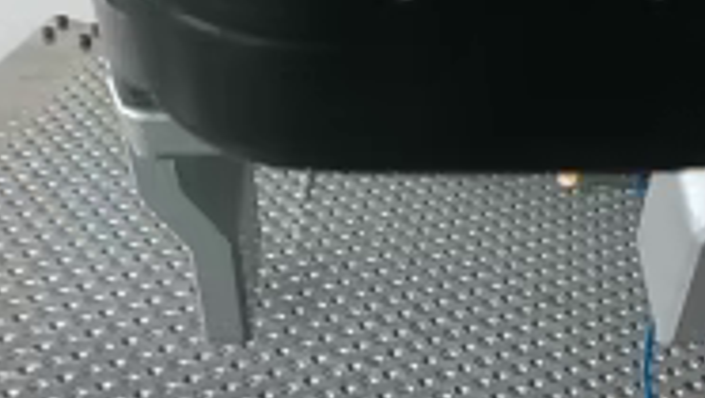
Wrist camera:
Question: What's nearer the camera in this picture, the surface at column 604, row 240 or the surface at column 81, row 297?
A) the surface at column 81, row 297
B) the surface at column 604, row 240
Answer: A

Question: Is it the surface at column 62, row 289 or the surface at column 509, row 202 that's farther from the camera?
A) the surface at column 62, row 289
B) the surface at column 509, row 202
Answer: B

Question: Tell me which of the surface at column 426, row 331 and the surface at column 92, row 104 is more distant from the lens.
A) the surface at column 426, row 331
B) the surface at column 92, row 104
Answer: B

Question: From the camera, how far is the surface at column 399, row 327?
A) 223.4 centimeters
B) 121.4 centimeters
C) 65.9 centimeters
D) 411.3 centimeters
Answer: C

